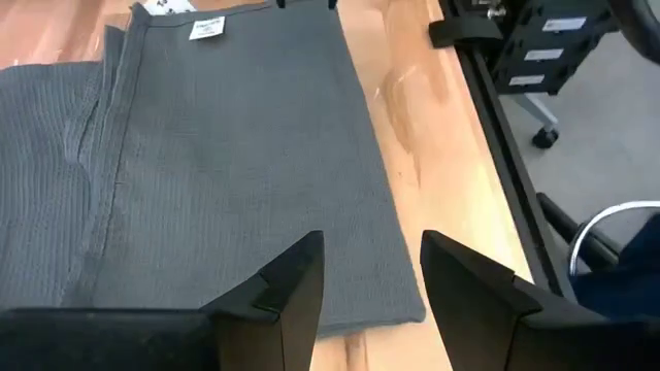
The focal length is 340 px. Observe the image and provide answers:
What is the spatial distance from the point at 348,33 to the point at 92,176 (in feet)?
0.749

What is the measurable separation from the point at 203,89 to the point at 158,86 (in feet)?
0.111

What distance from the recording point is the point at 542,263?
19.4 centimetres

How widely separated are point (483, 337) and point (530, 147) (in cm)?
116.1

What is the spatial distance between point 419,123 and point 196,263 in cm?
17.7

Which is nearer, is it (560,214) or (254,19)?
(254,19)

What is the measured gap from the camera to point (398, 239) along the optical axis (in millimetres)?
193

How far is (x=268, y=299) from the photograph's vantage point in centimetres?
6.3

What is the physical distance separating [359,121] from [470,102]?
94 millimetres

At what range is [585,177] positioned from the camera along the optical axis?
0.997m

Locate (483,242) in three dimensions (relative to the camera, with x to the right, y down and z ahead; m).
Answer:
(0.090, 0.032, 0.198)

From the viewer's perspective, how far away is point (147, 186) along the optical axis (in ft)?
0.710

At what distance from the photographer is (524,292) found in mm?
64

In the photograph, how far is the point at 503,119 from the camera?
0.794ft

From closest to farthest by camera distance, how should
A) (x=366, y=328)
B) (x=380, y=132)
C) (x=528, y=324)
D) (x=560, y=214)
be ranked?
1. (x=528, y=324)
2. (x=366, y=328)
3. (x=380, y=132)
4. (x=560, y=214)

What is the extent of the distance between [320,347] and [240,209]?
3.64 inches

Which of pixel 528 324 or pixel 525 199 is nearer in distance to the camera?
pixel 528 324

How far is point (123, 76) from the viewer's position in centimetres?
23.9

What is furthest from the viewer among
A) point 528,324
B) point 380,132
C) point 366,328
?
point 380,132

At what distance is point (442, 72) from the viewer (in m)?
0.267

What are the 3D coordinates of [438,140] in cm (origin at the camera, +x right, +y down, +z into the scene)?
(7.5, -3.4, 23.5)

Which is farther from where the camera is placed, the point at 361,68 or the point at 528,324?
the point at 361,68

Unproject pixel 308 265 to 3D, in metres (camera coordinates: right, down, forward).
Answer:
(-0.006, 0.018, 0.079)
